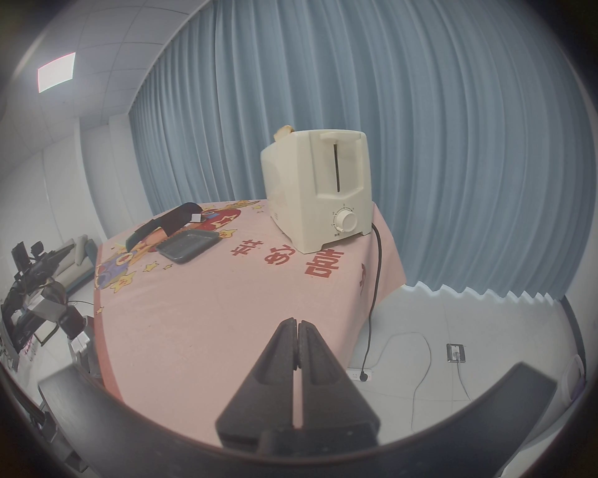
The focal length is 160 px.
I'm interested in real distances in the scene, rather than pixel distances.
distance from pixel 247,169 to pixel 372,144 is roughly 36.7 inches
From the viewpoint of this photo, pixel 247,169 is 47.6 inches away.
Comparing pixel 167,277 with pixel 372,144, the nearer to the camera is pixel 167,277.
Of pixel 238,130 and pixel 261,244, the more remote from the camera is pixel 238,130.
In camera coordinates, pixel 385,202 has a depth of 36.0 inches.
The distance from the camera to pixel 417,246 is 35.9 inches.
